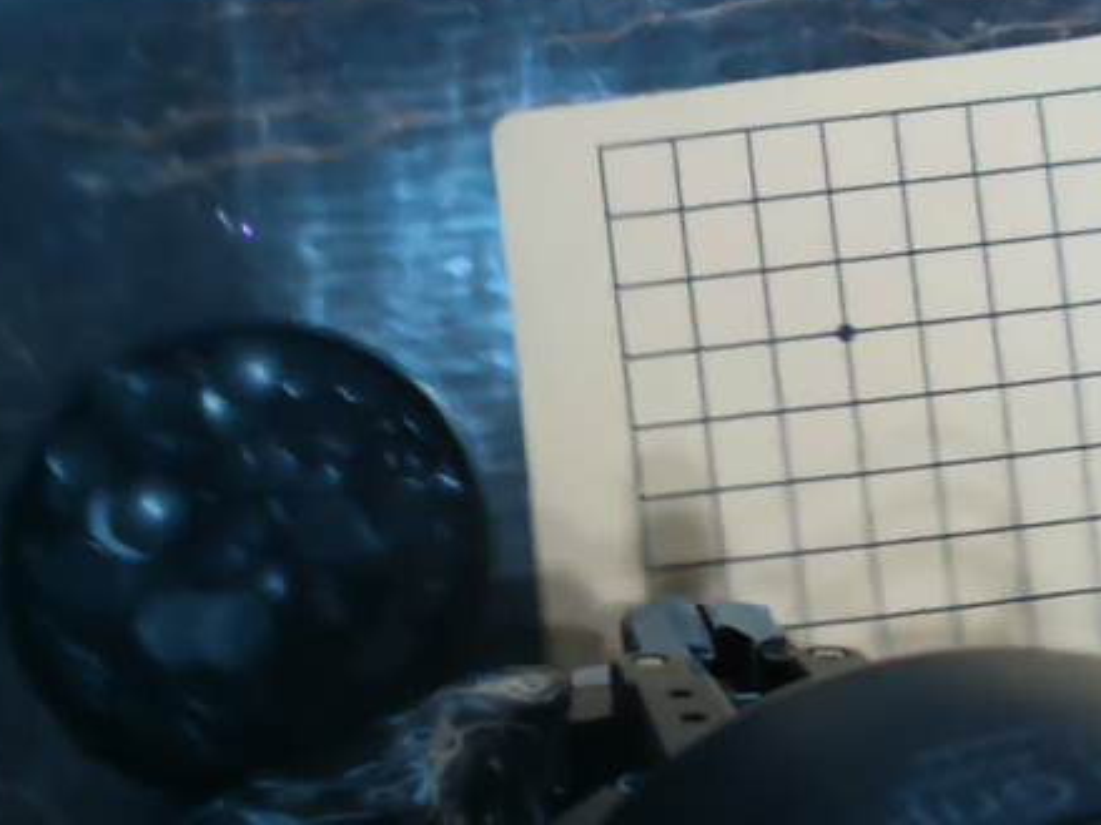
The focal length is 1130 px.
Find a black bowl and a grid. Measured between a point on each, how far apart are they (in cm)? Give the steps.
Black bowl: pixel (247, 535), depth ≈ 30.7 cm
Grid: pixel (954, 294), depth ≈ 36.3 cm
Difference across the image ≈ 22.4 cm
Depth difference = 36.3 - 30.7 = 5.6 cm
Total distance = sqrt(difference across the image^2 + depth difference^2) = sqrt(22.4^2 + 5.6^2) = 23.1 cm
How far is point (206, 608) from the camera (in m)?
0.304
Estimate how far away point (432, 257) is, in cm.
35.6
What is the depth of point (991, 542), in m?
0.362
